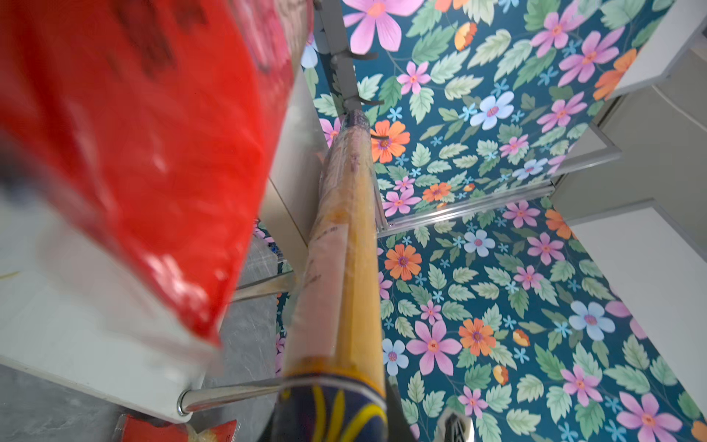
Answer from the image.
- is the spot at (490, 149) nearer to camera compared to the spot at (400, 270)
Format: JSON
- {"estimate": true}
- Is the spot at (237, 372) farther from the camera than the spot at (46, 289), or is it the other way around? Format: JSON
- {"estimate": "spot at (237, 372)"}
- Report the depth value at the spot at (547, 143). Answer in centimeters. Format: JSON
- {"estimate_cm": 63.8}
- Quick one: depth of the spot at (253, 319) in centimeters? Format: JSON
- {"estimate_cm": 66.7}
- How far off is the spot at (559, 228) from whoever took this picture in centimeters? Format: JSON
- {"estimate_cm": 73.3}
